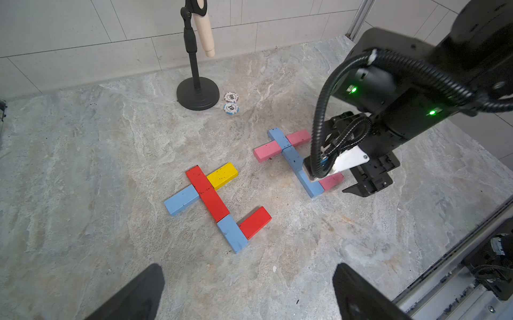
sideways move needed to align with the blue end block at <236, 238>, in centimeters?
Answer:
2.3 cm left
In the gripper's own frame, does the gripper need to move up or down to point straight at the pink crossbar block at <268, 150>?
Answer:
down
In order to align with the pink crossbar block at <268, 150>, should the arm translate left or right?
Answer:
right
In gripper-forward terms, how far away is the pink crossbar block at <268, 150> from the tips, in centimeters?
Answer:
32.3 cm
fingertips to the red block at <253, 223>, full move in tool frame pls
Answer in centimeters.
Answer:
0.9 cm right, 15.0 cm down, 19.0 cm forward
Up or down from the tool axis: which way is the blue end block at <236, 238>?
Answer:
down
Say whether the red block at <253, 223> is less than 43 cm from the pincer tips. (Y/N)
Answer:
Y
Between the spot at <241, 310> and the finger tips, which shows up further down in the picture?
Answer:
the spot at <241, 310>
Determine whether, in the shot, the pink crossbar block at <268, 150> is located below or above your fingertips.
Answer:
above
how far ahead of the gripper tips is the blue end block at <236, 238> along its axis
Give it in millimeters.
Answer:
167 mm
